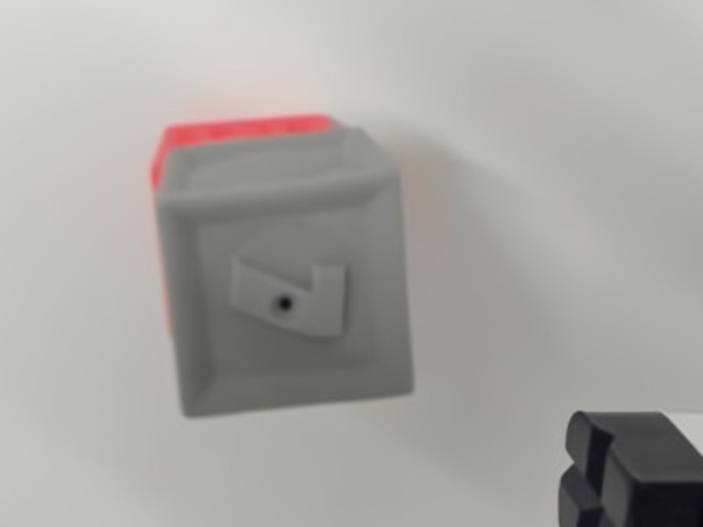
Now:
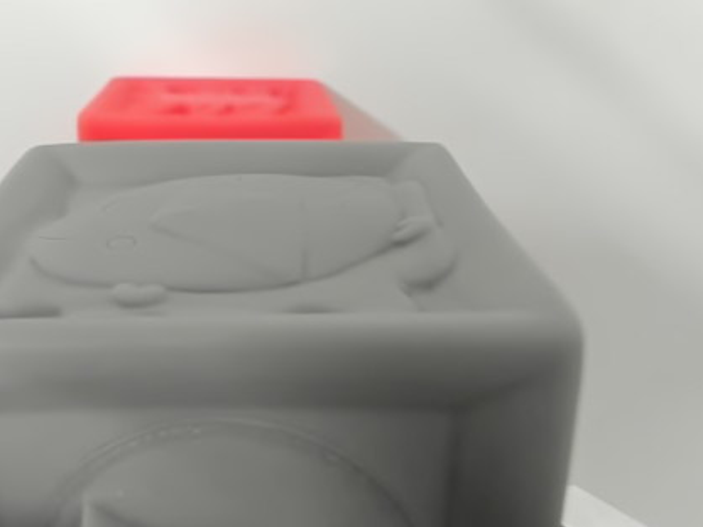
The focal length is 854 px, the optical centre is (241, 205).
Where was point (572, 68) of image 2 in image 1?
[522, 88]
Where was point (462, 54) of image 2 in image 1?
[435, 85]
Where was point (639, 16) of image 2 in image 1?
[571, 44]
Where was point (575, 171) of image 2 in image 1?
[533, 167]
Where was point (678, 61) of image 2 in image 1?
[605, 76]
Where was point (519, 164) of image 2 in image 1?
[488, 166]
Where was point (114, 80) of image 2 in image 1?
[167, 128]
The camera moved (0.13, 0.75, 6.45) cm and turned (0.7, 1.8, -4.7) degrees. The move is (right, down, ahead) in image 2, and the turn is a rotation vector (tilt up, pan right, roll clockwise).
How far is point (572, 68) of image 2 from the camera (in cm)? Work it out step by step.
Same point in image 1: (522, 88)
Lens distortion: small
With the camera's turn undone = (522, 88) rotated by (-0.7, -1.8, 4.7) degrees = (500, 122)
Shift in x = 500 - 572 = -72 px
Pixels from centre = 500 - 241 = 259 px
Depth = (focal length · move right - pixels from centre · move ahead) / shift = (854 · 0.13 - 259 · 6.45) / (-72) = (111.02 - 1670.55) / (-72) = -1559.53 / (-72) = 21.7 cm
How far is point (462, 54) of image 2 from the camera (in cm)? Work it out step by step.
Same point in image 1: (435, 85)
Lens distortion: small
With the camera's turn undone = (435, 85) rotated by (-0.7, -1.8, 4.7) degrees = (415, 111)
Shift in y = 111 - 54 = 57 px
Pixels from centre = 111 - 205 = -94 px
Depth = (focal length · move down - pixels from centre · move ahead) / shift = (854 · 0.75 - (-94) · 6.45) / 57 = (640.5 - (-606.3)) / 57 = 1246.8 / 57 = 21.9 cm
